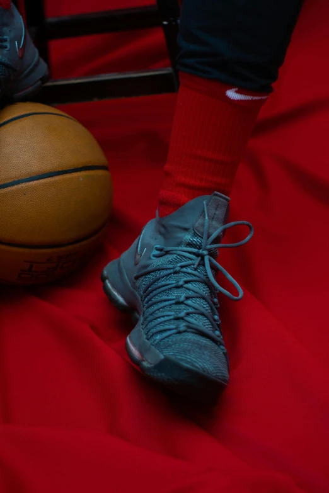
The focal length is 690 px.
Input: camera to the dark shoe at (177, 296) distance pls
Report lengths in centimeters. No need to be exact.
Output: The dark shoe at (177, 296) lies at roughly 91 cm from the camera.
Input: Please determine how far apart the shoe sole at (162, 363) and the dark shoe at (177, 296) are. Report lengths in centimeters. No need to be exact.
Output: The real-world distance between the shoe sole at (162, 363) and the dark shoe at (177, 296) is approximately 11 cm.
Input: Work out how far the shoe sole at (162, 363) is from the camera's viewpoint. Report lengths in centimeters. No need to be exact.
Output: From the lens, the shoe sole at (162, 363) is about 83 cm away.
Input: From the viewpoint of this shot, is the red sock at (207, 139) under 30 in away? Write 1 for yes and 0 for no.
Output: 0
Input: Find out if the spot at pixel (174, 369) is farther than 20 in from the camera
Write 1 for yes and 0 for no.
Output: 1
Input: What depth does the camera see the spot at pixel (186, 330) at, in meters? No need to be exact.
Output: The range from the camera to the spot at pixel (186, 330) is 0.88 m.
